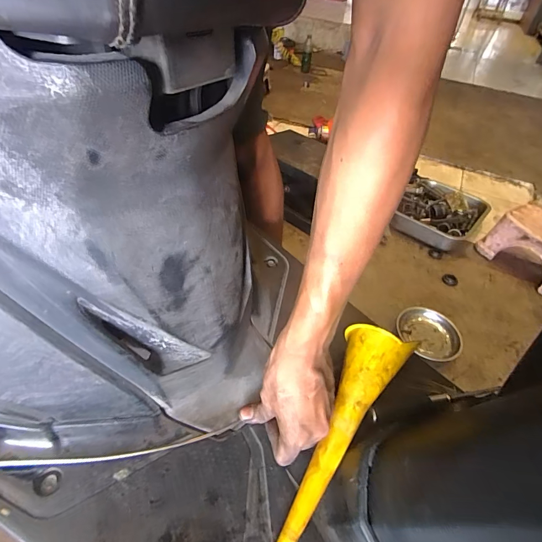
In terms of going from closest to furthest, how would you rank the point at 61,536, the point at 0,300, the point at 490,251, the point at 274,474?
the point at 0,300 → the point at 61,536 → the point at 274,474 → the point at 490,251

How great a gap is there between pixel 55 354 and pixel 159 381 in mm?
85

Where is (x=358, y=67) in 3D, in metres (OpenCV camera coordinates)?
(0.054, -0.126, 0.209)

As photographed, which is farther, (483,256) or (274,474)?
(483,256)

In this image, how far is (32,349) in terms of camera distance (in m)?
0.240

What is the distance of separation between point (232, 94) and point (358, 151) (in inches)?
3.42

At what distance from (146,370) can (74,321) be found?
77mm

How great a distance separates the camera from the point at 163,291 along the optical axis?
24.9cm

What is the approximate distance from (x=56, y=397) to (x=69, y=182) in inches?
7.74

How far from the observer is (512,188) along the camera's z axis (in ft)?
4.541

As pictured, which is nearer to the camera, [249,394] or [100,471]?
[100,471]

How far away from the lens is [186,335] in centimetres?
28.7

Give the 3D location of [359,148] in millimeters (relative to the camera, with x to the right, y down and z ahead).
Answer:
(55, -77, 211)

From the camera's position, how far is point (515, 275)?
1.008 metres

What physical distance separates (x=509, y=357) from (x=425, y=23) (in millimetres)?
828

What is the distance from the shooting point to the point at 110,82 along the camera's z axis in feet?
0.443

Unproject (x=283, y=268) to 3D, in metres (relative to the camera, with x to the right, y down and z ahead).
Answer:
(0.018, -0.004, 0.497)

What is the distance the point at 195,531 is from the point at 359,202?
306 mm

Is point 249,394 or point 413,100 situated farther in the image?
point 249,394

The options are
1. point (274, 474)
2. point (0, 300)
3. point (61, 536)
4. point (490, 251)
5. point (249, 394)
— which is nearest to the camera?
point (0, 300)

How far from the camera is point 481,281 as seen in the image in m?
0.952

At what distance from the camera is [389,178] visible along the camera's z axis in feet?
0.719

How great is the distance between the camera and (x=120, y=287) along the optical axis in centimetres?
22.7
